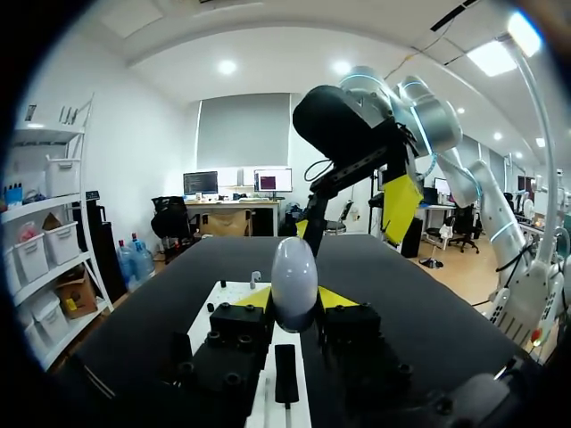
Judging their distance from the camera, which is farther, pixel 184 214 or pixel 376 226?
pixel 376 226

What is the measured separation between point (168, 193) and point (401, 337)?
3.08 meters

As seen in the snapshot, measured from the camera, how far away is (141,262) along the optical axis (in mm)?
1261

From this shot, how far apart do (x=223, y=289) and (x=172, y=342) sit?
0.18 metres

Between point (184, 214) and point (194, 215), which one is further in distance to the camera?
point (194, 215)

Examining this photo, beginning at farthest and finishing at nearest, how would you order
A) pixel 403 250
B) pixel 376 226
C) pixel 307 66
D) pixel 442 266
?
pixel 376 226 > pixel 403 250 > pixel 307 66 > pixel 442 266

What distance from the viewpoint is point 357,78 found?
21.9cm

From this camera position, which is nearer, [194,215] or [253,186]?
[194,215]

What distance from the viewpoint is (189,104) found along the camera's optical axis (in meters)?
2.54

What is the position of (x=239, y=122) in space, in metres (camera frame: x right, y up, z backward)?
(-0.875, 1.528, -2.658)

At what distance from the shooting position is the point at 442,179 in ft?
8.94

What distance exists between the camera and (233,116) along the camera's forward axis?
2.63 metres

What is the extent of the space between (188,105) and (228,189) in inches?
71.10

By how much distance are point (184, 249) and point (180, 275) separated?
6.018 ft

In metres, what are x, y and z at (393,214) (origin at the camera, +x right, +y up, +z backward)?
(0.057, 0.002, -0.099)

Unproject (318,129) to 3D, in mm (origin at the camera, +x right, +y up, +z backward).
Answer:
(25, 90, -177)

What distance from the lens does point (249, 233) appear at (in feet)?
6.32

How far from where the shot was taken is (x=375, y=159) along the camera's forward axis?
164 mm

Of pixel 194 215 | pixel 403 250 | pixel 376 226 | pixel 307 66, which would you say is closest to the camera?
pixel 307 66

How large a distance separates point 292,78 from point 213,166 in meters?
1.81

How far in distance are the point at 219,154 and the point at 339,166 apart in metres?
2.98

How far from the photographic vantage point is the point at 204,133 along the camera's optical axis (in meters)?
2.66

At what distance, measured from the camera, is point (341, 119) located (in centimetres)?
16.0
